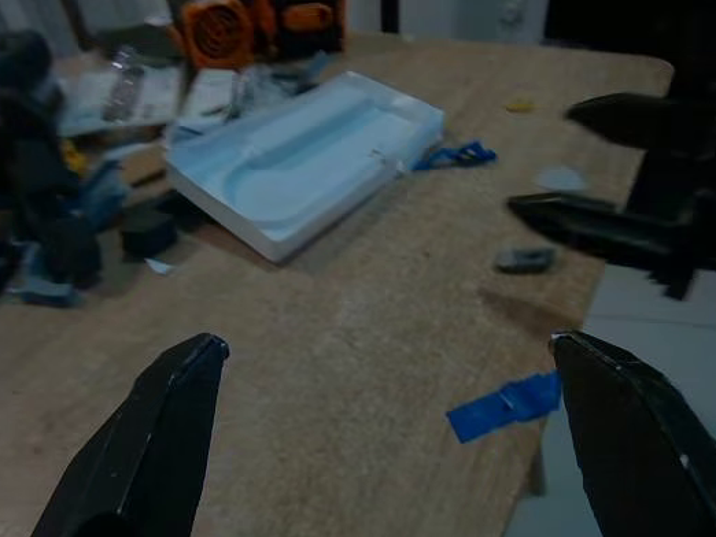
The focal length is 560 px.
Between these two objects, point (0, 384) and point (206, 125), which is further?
point (206, 125)

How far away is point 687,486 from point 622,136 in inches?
9.43

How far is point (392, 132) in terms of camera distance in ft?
1.396

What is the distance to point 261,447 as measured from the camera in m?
0.235

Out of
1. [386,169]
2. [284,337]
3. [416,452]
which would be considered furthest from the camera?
[386,169]

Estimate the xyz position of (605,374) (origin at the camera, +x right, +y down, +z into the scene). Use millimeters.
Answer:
(40, 17, 91)

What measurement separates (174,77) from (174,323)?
0.317 m

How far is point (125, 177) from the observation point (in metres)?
0.415

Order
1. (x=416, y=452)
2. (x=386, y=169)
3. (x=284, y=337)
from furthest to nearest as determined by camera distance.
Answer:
(x=386, y=169)
(x=284, y=337)
(x=416, y=452)

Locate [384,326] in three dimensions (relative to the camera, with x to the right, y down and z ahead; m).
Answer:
(0.014, 0.030, 0.288)

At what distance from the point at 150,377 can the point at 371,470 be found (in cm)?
15.9

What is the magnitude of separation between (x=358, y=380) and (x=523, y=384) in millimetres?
75

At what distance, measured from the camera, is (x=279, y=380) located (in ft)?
0.866

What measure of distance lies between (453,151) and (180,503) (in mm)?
362

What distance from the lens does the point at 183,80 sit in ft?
1.718

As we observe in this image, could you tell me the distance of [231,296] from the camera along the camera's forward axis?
31.3cm

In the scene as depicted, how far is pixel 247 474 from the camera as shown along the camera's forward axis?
0.226 m

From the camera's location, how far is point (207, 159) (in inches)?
14.40

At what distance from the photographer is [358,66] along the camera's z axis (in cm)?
58.0

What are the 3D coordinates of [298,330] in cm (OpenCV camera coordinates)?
(-3.1, 3.2, 28.9)

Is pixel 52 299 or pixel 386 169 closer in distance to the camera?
pixel 52 299

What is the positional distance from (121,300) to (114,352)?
0.135 ft

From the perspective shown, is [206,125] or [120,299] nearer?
[120,299]
